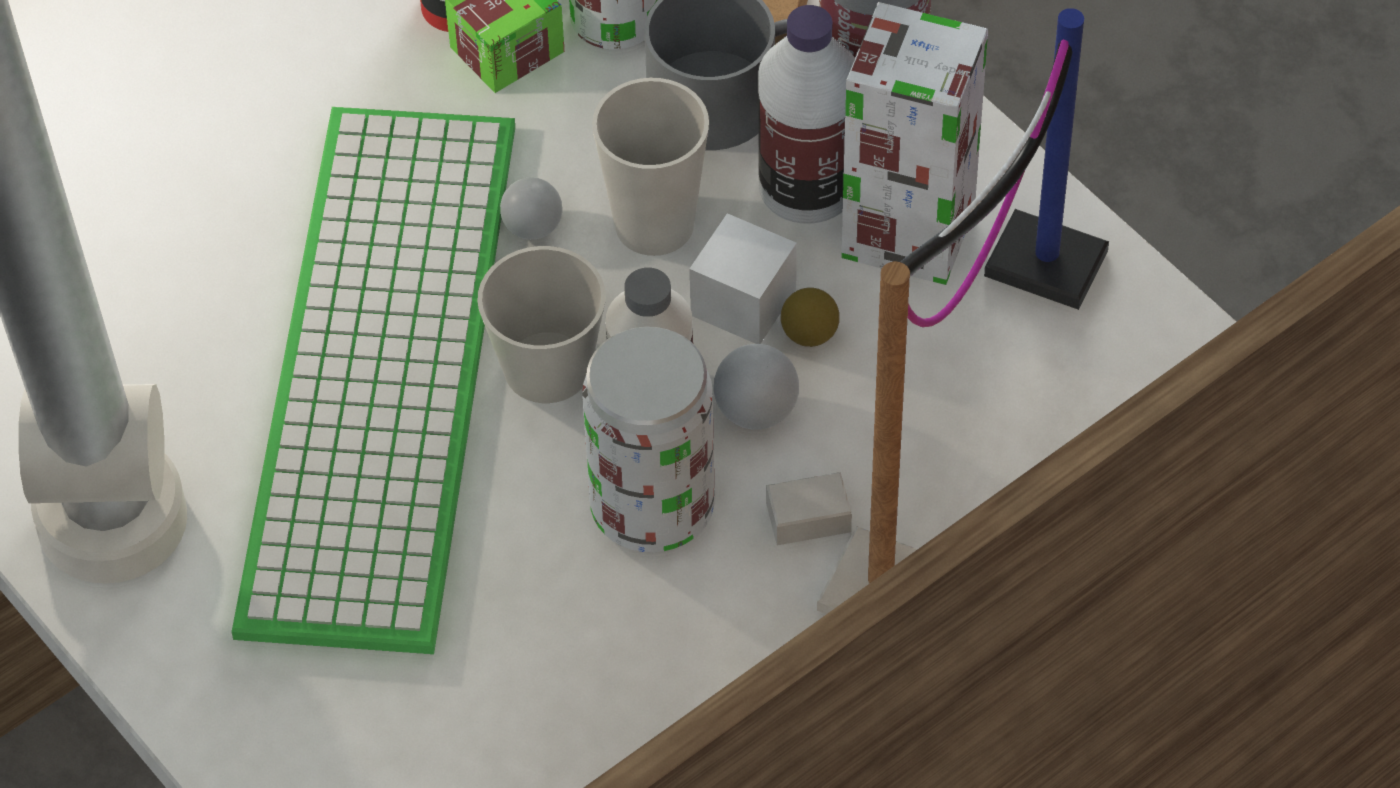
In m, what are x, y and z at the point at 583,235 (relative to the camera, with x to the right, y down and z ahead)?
(-0.080, -0.109, 2.606)

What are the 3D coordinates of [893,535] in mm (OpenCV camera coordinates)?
(122, 89, 2373)

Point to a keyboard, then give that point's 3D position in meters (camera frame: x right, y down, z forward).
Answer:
[376, 384], at (-0.216, -0.006, 2.520)

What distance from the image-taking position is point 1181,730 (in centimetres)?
229.7

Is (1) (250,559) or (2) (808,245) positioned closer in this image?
(1) (250,559)

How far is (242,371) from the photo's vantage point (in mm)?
2544

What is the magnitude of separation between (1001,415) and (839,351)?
0.392 ft

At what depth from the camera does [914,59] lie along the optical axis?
8.015 ft

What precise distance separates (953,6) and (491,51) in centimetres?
138.3

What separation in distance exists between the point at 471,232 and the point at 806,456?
288 millimetres

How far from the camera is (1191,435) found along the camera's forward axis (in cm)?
199.5

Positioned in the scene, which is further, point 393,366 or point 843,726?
point 393,366

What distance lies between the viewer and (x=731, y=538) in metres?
2.46

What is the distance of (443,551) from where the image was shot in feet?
8.02

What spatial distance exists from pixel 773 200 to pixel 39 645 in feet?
3.58

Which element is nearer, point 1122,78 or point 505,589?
point 505,589

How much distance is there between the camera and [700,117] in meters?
2.53

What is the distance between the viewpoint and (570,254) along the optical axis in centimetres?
249.7
